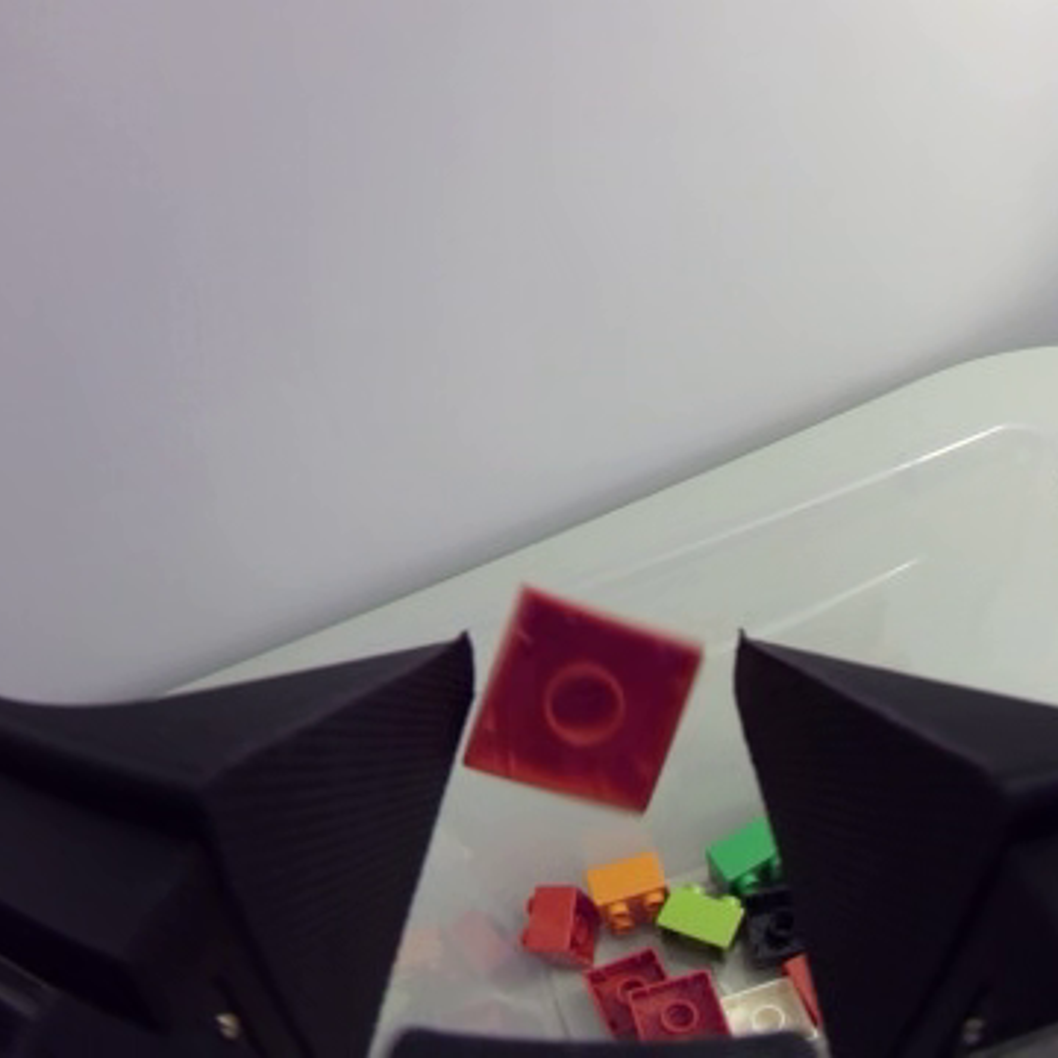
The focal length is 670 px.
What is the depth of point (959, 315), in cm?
62.5
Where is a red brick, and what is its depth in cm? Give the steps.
Pixel: (565, 709)
Endpoints: (492, 674), (670, 736)
Apparent span = √((670 − 492)² + (736 − 674)²) = 188 px
True span ≈ 3.0 cm
Distance from the camera = focal length × true span ÷ apparent span = 670 × 3.0 ÷ 188 = 10.7 cm
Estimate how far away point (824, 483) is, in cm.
50.3
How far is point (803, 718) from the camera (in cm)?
7.7
